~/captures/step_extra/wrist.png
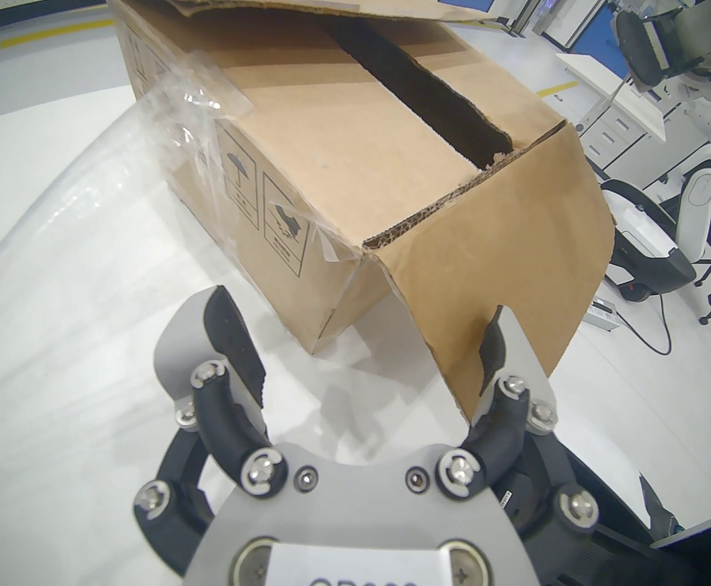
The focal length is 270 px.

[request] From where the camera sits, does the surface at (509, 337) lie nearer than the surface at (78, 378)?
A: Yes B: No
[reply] A
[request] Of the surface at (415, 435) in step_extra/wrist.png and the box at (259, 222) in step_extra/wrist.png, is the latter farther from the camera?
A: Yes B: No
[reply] B
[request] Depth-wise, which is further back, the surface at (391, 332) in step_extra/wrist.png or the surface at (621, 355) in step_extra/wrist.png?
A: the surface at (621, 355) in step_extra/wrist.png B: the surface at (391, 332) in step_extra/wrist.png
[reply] A
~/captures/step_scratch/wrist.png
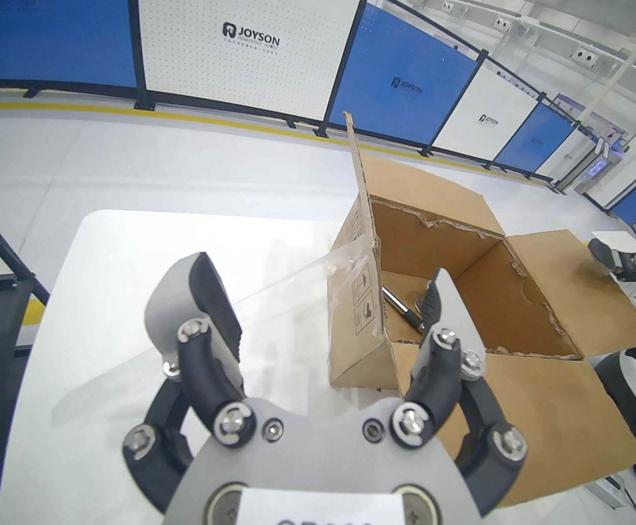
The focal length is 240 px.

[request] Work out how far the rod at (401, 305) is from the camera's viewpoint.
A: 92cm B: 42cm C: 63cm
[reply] B
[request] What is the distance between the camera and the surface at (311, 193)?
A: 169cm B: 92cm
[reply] A
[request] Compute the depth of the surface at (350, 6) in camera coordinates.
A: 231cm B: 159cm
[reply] B
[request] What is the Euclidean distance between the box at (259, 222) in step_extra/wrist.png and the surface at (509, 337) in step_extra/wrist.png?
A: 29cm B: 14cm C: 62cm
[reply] B
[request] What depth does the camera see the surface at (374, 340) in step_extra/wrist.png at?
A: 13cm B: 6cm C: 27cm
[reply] C
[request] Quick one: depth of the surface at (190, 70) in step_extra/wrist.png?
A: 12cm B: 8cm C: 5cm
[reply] A
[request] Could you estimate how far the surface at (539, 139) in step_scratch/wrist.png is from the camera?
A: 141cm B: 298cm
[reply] B
